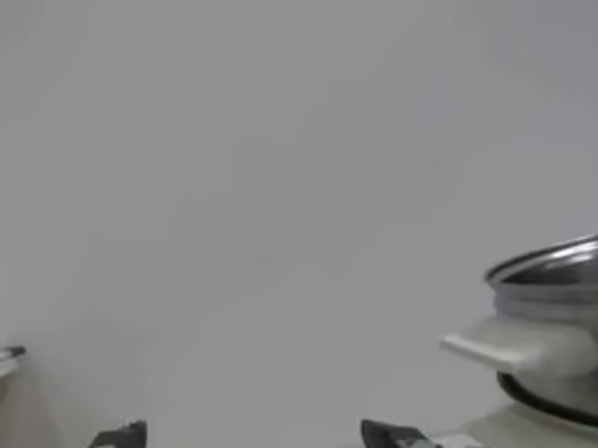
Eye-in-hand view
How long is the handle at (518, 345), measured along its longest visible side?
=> 85 mm
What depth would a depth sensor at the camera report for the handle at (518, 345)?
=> 286 mm
